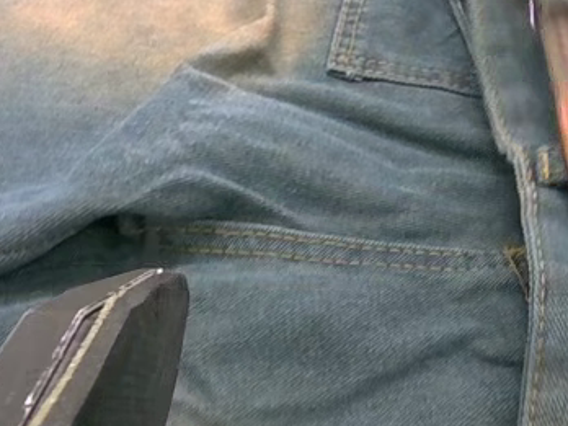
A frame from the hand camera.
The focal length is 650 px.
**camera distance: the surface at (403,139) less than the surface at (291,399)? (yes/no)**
No.

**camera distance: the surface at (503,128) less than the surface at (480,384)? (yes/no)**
No.

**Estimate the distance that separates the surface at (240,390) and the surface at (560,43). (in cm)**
17.0cm.

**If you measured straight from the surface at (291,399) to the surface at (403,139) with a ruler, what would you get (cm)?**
11.5cm.

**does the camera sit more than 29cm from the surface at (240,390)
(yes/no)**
No.

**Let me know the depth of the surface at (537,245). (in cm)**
21.4cm.

